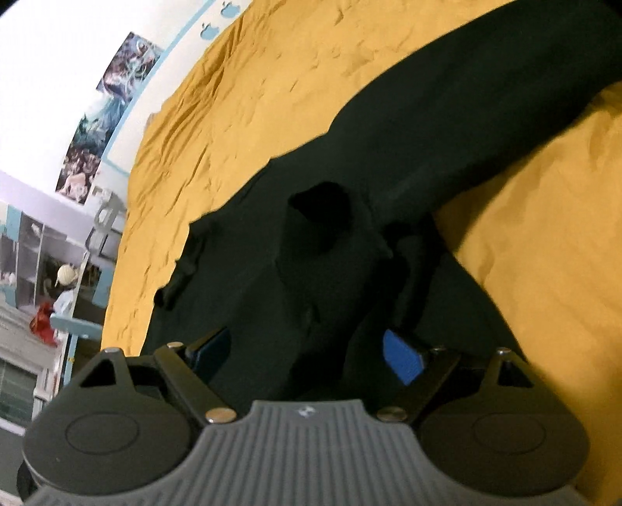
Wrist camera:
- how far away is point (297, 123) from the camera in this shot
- 13.5 inches
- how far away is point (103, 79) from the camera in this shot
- 46.4 inches
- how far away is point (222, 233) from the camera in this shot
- 13.1 inches
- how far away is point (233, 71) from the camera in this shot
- 40.5 inches
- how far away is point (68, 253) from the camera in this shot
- 70.1 inches
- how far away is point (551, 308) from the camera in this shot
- 3.5 inches
